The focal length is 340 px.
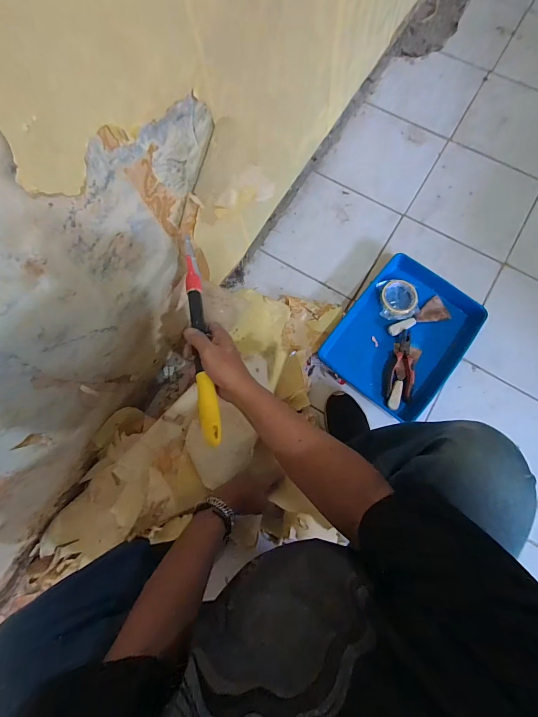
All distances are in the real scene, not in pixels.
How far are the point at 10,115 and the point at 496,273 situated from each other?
1.040 m

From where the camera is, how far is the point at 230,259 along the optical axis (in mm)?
846

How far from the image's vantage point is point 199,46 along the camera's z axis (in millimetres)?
401

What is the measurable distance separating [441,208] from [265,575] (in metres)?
1.031

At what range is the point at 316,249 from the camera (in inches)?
36.46

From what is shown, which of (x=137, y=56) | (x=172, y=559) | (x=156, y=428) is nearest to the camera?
(x=137, y=56)

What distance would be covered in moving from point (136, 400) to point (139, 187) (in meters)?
0.523

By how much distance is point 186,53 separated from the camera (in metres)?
0.394

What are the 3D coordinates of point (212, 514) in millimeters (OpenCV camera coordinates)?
(-80, 226, 510)

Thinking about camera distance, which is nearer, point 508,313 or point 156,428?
point 156,428

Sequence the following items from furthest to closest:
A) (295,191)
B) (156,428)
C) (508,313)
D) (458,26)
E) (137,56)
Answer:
(458,26) > (295,191) > (508,313) > (156,428) > (137,56)

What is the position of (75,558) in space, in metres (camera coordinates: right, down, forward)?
(-0.440, 0.453, 0.818)

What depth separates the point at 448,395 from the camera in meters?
0.825

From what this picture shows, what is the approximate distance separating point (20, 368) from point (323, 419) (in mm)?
604

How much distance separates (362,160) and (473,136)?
1.163 ft

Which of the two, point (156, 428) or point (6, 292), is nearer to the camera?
point (6, 292)

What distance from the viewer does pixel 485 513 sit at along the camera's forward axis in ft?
1.090

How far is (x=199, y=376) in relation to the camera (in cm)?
48.8

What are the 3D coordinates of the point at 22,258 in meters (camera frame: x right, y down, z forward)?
(-0.264, -0.109, 0.370)

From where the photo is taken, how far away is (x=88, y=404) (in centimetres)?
67.2

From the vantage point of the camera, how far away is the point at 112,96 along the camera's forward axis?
35.1cm

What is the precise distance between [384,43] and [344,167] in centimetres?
45.2
